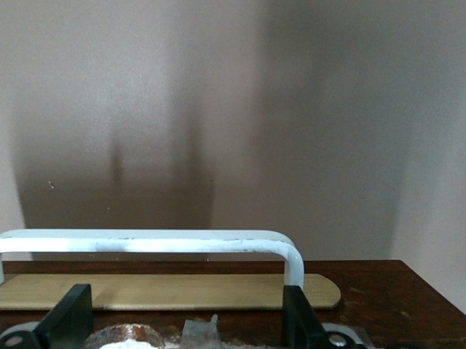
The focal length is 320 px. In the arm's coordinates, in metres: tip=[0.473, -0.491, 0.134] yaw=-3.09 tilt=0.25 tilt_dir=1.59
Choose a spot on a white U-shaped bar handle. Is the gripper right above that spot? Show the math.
White U-shaped bar handle: at (139, 241)
Where the gripper would land: (187, 293)
Error right in the picture ≈ -0.023 m
Error up in the picture ≈ 0.028 m
Picture right, in the arm's axes = (cos(yaw), sin(yaw)) = (cos(-3.09), sin(-3.09)) = (-0.999, -0.052)
Picture up, in the arm's axes = (-sin(yaw), cos(yaw)) = (0.052, -0.999)
Move = error right × picture right + error up × picture up = -0.023 × (-0.999, -0.052) + 0.028 × (0.052, -0.999) = (0.024, -0.027) m
Goal = tip + move = (0.473, -0.491) + (0.024, -0.027) = (0.497, -0.518) m
Distance to move = √(0.024² + (-0.027)²) = 0.036 m
Lined up (within 0.02 m)? 0.036 ≥ 0.02, so no
